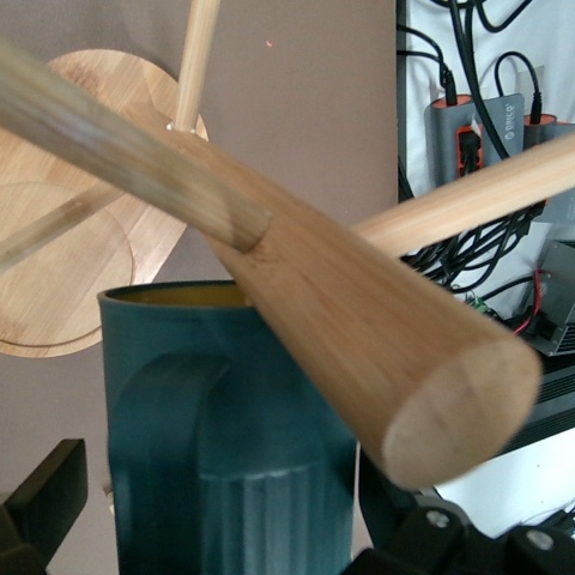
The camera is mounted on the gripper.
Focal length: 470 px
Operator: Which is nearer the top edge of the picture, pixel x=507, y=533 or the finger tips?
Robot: The finger tips are closer to the top edge than pixel x=507, y=533.
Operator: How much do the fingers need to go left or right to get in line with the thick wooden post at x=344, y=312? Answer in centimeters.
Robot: Compared with the fingertips, the thick wooden post at x=344, y=312 sits off to the side by 2.4 centimeters right.
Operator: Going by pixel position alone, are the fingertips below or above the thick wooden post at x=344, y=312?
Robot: In the picture, the fingertips are below the thick wooden post at x=344, y=312.
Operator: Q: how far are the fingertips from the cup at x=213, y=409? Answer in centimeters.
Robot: From the end effector fingertips to the cup at x=213, y=409 it is 7.2 centimeters.
